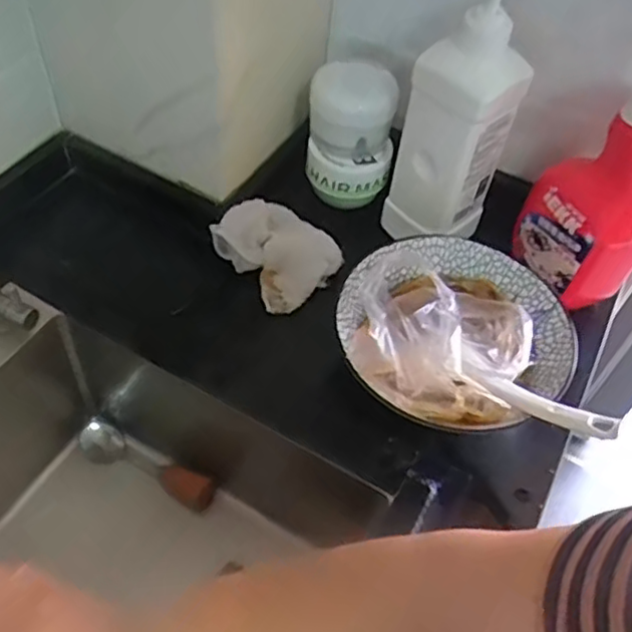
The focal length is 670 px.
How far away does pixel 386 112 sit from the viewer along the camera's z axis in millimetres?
656

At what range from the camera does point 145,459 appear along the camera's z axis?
0.720 metres

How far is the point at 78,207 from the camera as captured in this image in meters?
0.689

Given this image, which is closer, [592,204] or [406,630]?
[406,630]

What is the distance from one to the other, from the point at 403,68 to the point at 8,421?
22.11 inches

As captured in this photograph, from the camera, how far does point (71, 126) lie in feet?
2.293

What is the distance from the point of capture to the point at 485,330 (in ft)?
1.887

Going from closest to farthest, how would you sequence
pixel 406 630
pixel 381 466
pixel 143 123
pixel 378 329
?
pixel 406 630 → pixel 378 329 → pixel 381 466 → pixel 143 123

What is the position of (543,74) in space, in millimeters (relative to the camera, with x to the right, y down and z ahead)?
(215, -228, 632)

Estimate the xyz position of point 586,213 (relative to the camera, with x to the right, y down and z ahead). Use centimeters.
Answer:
(23.2, -8.8, 57.3)

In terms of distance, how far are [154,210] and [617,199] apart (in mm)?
439

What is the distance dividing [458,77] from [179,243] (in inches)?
12.39

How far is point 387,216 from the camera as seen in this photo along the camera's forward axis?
0.690 metres

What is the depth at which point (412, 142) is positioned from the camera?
0.613 metres

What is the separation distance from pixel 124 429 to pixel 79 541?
123 mm

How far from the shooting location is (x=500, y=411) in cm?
50.8

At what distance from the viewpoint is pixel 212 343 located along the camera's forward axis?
0.625m

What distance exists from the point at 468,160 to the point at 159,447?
434 millimetres

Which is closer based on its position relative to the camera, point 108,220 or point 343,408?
point 343,408

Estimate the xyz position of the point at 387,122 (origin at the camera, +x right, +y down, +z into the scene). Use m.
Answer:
(0.071, -0.192, 0.664)

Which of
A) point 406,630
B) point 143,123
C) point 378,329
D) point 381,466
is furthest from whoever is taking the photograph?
point 143,123

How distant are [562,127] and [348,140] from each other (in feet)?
0.696

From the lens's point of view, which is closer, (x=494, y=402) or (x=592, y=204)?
(x=494, y=402)
